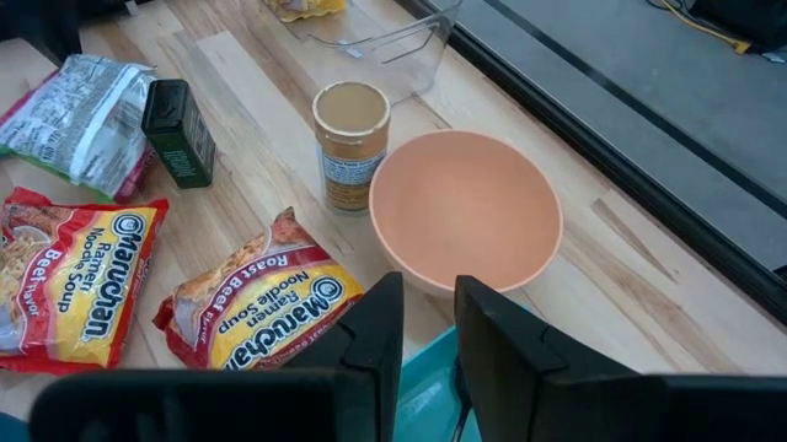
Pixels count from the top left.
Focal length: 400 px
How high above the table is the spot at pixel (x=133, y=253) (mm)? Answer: 34
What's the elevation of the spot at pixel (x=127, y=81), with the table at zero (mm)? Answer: 67
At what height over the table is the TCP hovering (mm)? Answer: 222
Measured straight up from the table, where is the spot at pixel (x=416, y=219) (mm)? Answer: 16
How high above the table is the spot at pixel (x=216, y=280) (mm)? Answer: 48
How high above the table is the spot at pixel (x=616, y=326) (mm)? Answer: 0
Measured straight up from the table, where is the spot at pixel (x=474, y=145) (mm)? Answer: 67
